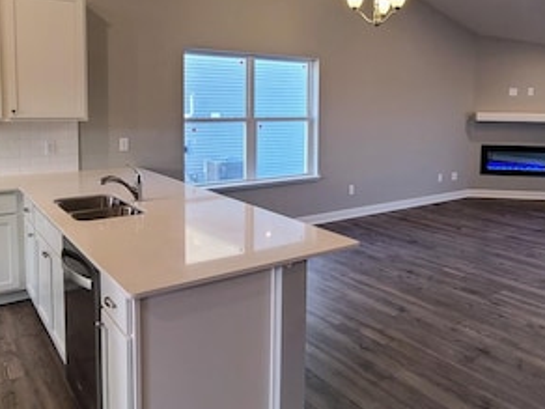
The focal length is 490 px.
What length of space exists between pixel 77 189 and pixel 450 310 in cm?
280

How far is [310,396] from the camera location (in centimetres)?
267

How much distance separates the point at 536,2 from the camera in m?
5.80

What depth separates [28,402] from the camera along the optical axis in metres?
2.66

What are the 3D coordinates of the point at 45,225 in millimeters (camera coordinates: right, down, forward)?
(-1288, 92, 2932)

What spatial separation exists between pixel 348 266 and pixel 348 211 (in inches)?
74.1

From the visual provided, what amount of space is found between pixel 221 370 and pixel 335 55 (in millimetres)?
4559

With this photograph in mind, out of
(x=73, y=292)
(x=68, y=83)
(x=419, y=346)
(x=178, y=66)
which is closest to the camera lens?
(x=73, y=292)

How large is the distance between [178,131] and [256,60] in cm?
125

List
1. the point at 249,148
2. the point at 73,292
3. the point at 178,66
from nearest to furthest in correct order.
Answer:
the point at 73,292, the point at 178,66, the point at 249,148

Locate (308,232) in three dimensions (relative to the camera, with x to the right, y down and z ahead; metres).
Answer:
(0.18, 0.12, 2.36)

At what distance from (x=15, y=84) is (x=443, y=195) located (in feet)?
20.1

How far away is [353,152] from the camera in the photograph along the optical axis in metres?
6.24

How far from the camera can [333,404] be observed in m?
2.61

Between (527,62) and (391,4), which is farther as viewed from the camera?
(527,62)

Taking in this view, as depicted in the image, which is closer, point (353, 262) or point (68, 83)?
point (68, 83)

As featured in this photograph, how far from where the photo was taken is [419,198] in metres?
7.25

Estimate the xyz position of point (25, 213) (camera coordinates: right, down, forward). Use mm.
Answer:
(-1690, 34, 3523)

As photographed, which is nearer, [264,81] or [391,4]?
[391,4]

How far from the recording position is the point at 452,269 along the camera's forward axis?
4585 millimetres

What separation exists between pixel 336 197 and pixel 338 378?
3.57 metres

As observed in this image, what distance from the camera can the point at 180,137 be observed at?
15.6ft

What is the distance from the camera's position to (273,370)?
2170 millimetres
